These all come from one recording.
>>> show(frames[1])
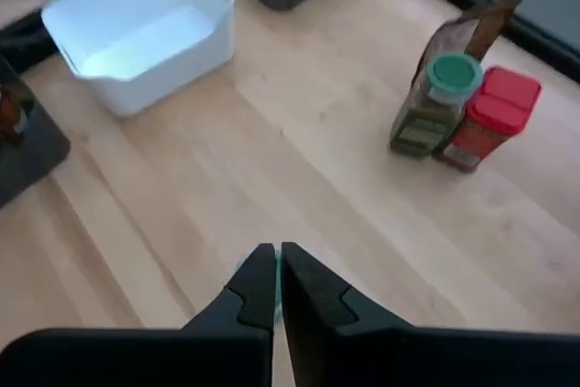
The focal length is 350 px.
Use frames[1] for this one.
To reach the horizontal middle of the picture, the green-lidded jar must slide left.
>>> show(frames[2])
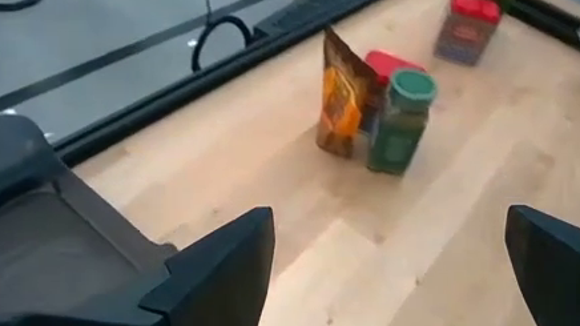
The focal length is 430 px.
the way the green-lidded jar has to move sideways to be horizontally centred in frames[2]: left.
